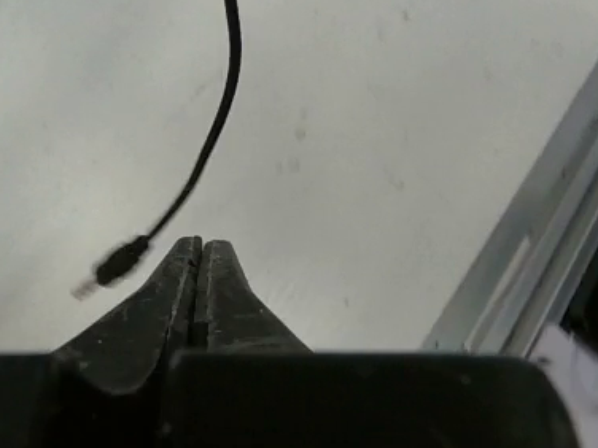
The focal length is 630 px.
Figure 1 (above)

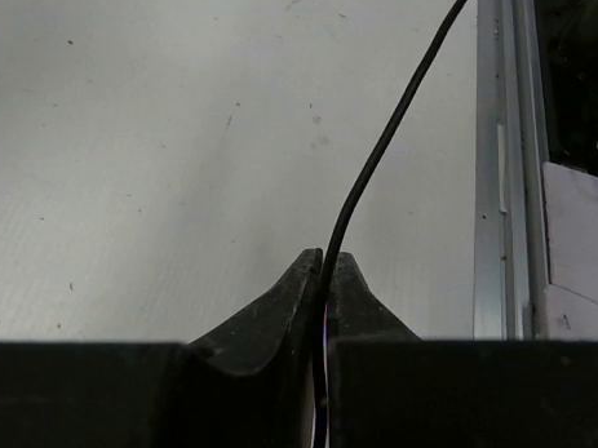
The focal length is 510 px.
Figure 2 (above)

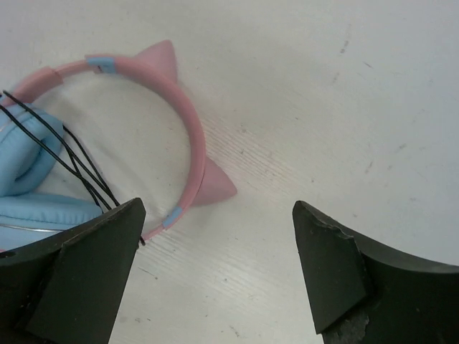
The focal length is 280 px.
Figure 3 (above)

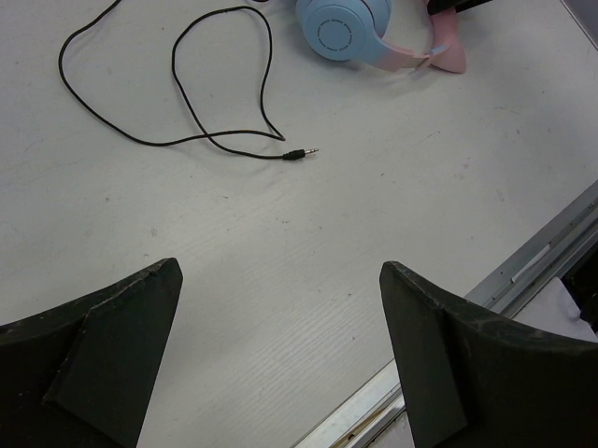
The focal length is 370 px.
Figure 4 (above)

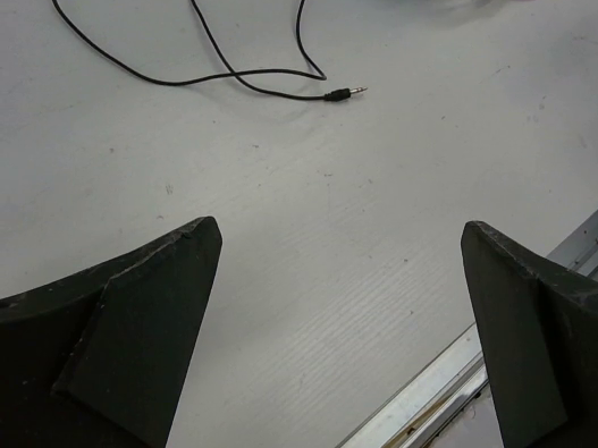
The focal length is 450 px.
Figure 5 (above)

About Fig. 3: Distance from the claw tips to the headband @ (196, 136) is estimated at 15.1 centimetres.
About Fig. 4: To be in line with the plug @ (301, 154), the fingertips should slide 1.3 centimetres right.
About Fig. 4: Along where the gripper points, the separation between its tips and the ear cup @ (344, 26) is 27.1 centimetres.
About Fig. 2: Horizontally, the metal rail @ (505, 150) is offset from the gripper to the right.
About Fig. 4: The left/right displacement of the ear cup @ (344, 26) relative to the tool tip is 5.1 centimetres right.
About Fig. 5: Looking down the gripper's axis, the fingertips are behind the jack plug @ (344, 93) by 19.3 centimetres.
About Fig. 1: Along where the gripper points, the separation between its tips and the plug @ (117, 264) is 5.6 centimetres.
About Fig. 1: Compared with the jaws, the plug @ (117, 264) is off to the left.
